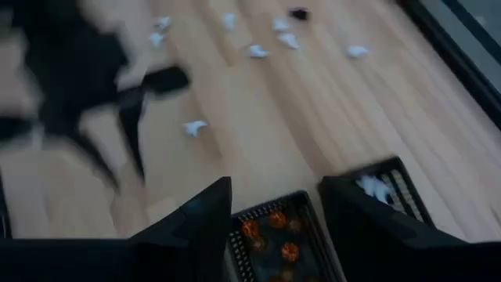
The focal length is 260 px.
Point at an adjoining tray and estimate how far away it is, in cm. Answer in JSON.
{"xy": [258, 265], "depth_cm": 33.9}
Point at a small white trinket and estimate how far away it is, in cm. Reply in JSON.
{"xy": [192, 126], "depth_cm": 39.9}
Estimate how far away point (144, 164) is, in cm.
39.0
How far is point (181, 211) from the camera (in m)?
0.071
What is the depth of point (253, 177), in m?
0.375
